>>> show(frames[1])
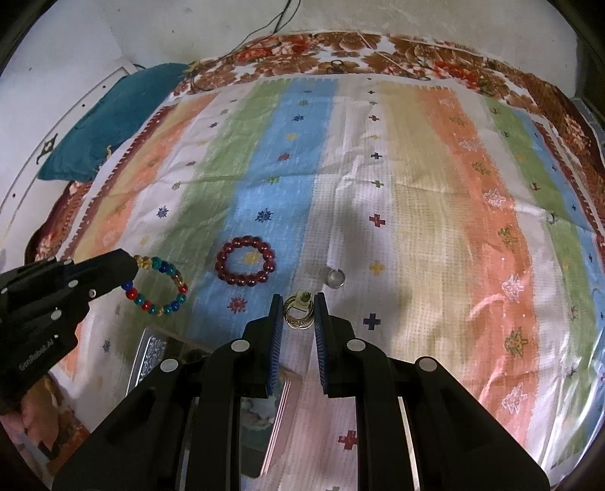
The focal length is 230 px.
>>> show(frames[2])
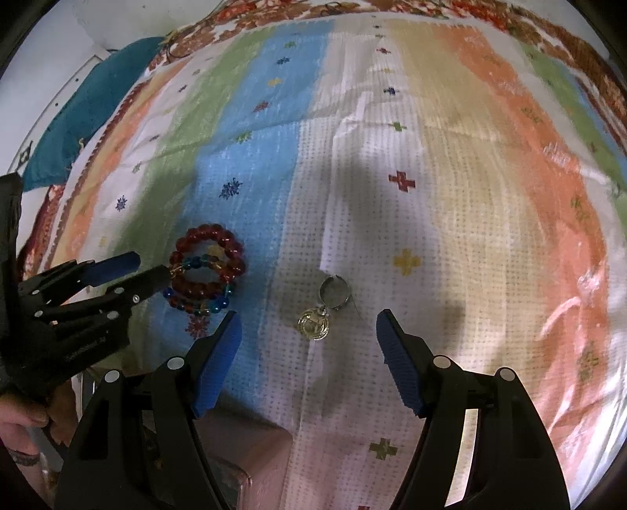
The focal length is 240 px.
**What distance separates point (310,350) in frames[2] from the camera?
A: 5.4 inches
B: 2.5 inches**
A

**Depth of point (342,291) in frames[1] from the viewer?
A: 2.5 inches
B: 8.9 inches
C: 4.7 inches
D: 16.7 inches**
B

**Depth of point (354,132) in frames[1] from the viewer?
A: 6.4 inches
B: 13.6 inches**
B

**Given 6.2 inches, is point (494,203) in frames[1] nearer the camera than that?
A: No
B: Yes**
A

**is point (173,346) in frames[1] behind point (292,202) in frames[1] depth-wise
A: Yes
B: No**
B

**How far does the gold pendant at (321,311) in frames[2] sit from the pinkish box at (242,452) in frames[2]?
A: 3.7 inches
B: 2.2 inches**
A

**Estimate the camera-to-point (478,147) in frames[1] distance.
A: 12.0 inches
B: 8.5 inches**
A

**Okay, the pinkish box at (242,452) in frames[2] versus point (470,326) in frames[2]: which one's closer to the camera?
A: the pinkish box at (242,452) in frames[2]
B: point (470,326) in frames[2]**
A

